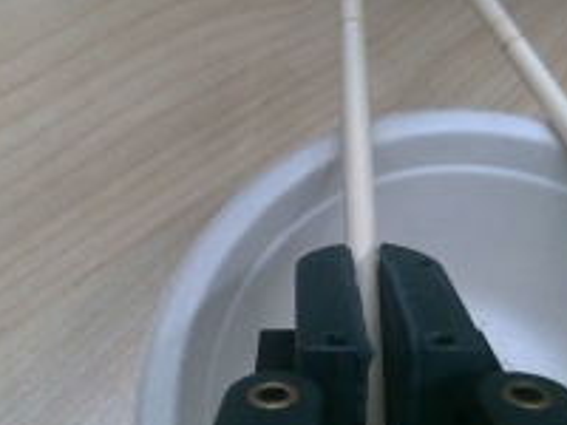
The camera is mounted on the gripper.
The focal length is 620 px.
The image puts the point at x=114, y=69 at a depth of twenty centimetres.
The camera sees the point at x=446, y=100 at a depth of twenty centimetres.
The point at x=7, y=196 is at a depth of seventeen centimetres.
Subtracting the depth of the point at x=250, y=230 from that of the point at x=248, y=69 gives eight centimetres.
The distance between the lens and the point at x=86, y=276 is sixteen centimetres.
